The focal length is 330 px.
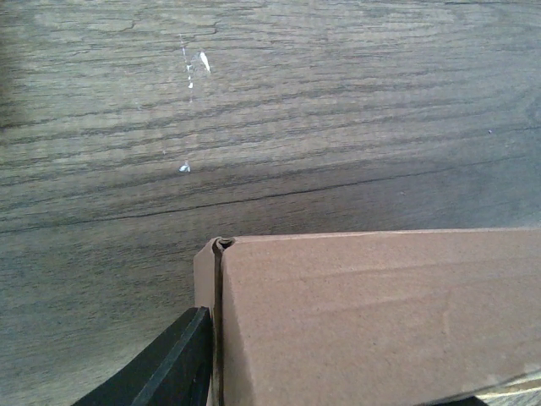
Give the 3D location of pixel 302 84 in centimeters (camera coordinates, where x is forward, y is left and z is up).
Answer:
(20.2, -1.7, 7.4)

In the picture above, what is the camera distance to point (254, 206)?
182 mm

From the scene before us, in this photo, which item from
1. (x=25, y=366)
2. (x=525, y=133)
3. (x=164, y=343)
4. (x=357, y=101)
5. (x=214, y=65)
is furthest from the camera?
(x=525, y=133)

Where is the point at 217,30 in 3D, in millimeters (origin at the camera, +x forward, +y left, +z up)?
(193, 33, 103)

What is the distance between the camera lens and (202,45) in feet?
0.619

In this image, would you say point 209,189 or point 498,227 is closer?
point 209,189

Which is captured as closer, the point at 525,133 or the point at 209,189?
the point at 209,189

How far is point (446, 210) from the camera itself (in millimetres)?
216

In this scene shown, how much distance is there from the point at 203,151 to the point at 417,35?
17.6 centimetres

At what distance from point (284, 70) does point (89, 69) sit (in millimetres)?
107

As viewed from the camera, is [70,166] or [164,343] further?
[70,166]

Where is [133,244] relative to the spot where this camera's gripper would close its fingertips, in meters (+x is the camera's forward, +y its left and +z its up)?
(0.068, 0.070, 0.015)

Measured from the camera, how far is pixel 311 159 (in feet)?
0.641

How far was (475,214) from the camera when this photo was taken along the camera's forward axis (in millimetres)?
222

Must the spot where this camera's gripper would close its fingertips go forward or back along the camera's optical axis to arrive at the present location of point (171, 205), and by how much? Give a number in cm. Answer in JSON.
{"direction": "forward", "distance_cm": 7.6}

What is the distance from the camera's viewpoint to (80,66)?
0.555 feet

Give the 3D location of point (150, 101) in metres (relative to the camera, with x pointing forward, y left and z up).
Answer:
(0.176, 0.066, 0.056)

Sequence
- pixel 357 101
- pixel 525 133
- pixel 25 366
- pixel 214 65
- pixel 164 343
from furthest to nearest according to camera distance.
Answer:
1. pixel 525 133
2. pixel 357 101
3. pixel 214 65
4. pixel 25 366
5. pixel 164 343

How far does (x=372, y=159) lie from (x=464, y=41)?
0.421 ft

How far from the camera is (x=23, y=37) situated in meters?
0.164

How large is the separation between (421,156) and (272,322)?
0.596 feet

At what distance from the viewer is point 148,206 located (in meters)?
0.167

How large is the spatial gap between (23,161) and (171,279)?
0.294 ft

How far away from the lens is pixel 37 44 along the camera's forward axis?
0.165m

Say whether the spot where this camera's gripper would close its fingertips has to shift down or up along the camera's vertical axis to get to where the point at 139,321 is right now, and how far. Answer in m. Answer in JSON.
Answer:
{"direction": "down", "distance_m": 0.021}

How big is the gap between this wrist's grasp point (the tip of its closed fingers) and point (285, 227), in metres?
0.093

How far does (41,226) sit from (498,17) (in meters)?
0.342
